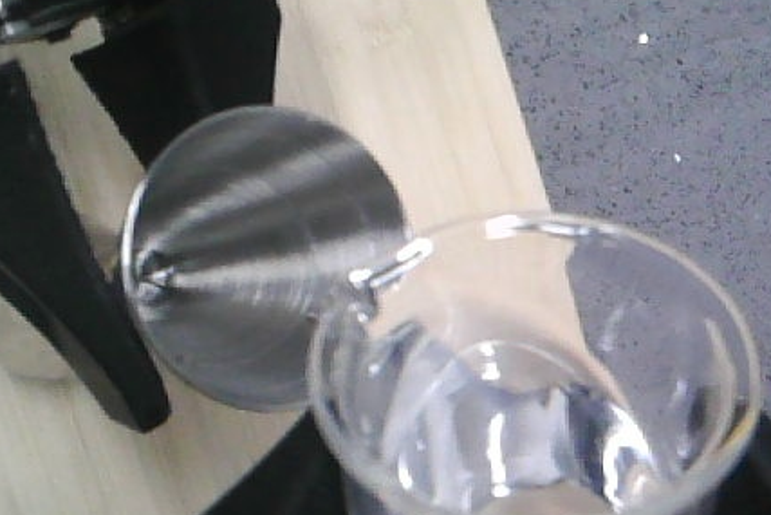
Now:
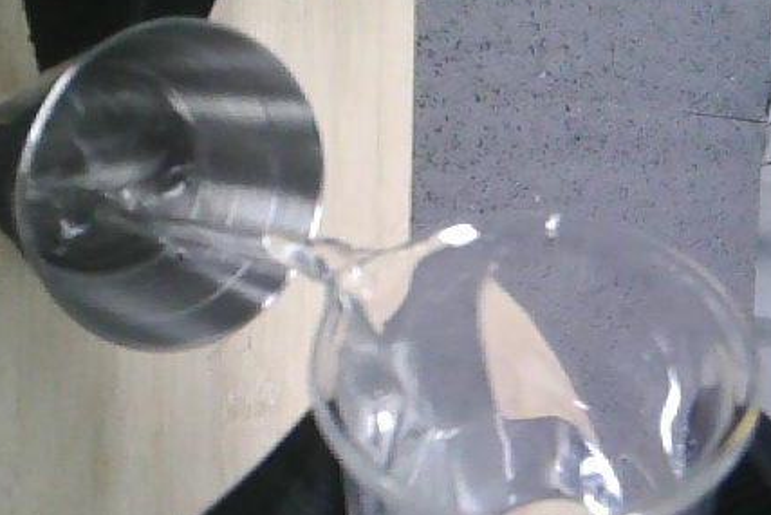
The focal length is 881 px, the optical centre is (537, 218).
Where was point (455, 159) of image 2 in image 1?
[583, 149]
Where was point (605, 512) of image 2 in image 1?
hidden
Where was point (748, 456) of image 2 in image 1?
on the gripper
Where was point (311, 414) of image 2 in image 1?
on the gripper
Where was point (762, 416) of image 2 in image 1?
on the gripper
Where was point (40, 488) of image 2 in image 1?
out of view
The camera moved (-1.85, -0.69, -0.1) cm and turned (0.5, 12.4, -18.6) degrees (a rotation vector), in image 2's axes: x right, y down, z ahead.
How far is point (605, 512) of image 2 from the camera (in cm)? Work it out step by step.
Same point in image 1: hidden, so can't triangulate
Depth ≈ 13.7 cm
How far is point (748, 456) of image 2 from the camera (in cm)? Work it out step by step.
Same point in image 1: it moves with the camera, so can't triangulate
Depth ≈ 9.5 cm
